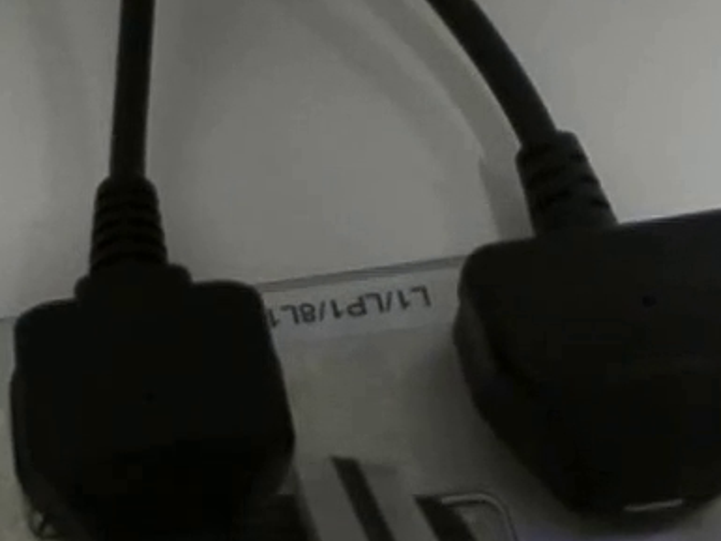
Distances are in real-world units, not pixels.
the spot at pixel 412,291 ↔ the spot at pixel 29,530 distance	85 mm
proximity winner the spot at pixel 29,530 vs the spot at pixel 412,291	the spot at pixel 29,530
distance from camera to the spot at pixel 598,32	292 mm
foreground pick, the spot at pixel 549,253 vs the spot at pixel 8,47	the spot at pixel 549,253
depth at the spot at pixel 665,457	218 mm
